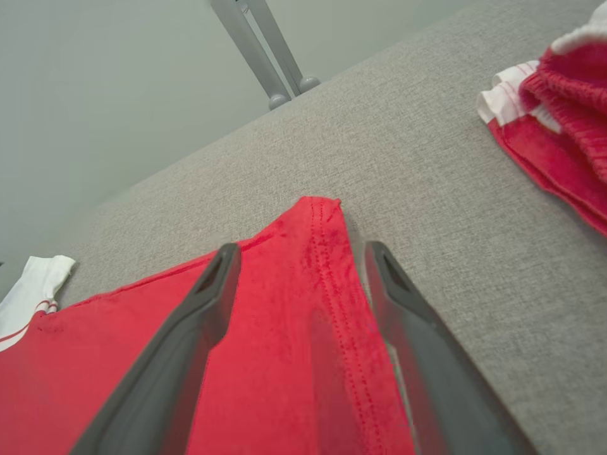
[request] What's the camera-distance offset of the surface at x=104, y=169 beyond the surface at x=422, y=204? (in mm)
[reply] 519 millimetres
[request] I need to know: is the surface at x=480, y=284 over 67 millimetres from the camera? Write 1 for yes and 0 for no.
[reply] 1
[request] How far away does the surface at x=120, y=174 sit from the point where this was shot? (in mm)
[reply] 702 millimetres
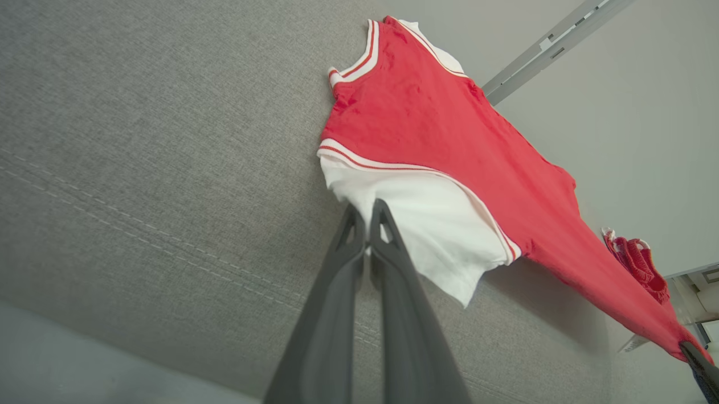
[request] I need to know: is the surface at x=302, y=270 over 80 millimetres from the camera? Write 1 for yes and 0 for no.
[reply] 1
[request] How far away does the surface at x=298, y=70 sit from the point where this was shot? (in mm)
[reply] 217 millimetres
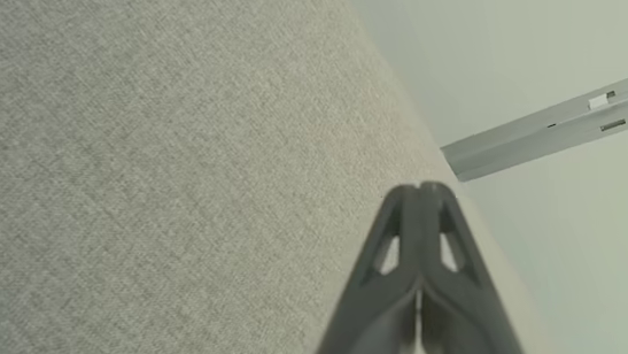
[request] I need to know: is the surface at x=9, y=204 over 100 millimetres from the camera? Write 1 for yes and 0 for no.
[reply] 1
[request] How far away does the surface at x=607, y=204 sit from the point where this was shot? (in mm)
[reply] 793 millimetres
